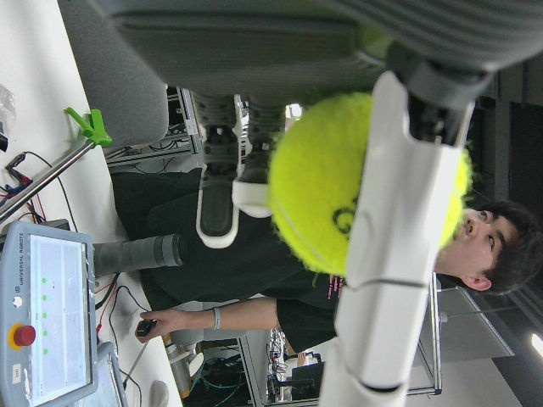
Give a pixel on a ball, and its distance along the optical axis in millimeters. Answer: (327, 191), 104 mm
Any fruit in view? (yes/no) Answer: no
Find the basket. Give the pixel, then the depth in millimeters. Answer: not visible
